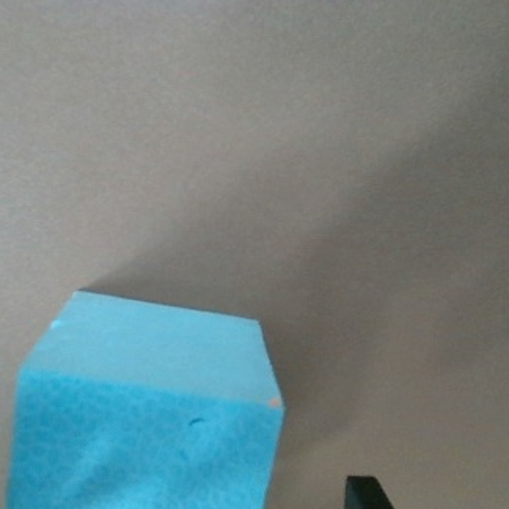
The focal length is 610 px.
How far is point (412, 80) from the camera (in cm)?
17.4
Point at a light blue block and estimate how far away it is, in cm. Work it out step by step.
Pixel: (148, 409)
Edges: (13, 440), (269, 473)
Apparent size = √((269 - 13)² + (473 - 440)²) = 258 px
True size ≈ 5.7 cm
Depth = focal length · true size / apparent size = 610 · 5.7 / 258 = 13.5 cm
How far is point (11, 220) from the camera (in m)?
0.182
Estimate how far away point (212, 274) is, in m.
0.187
